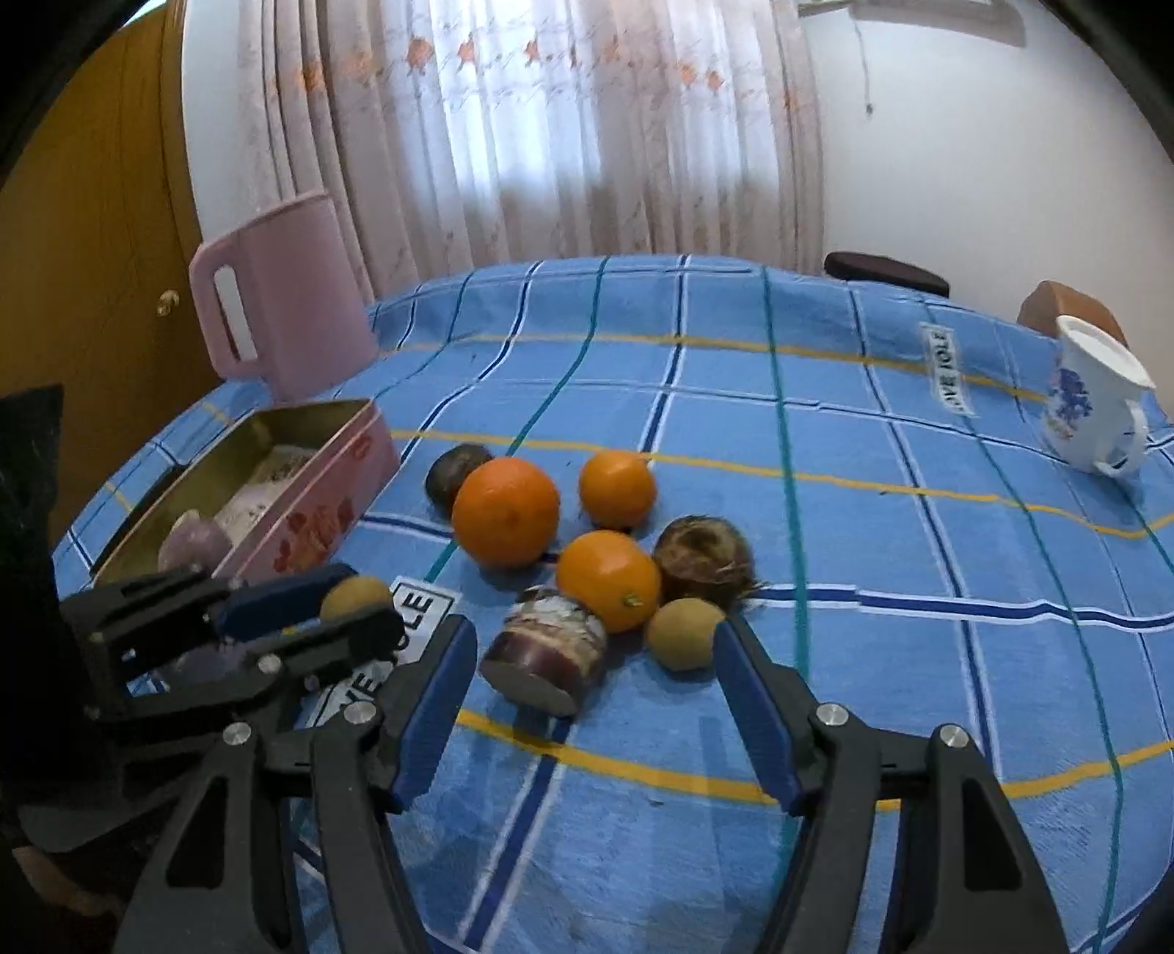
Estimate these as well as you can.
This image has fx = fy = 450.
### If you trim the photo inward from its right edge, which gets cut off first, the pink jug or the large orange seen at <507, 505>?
The large orange.

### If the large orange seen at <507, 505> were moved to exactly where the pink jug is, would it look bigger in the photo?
No.

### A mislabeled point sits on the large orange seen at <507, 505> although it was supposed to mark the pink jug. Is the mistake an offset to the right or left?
Right.

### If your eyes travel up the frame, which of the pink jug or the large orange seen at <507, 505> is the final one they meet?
The pink jug.

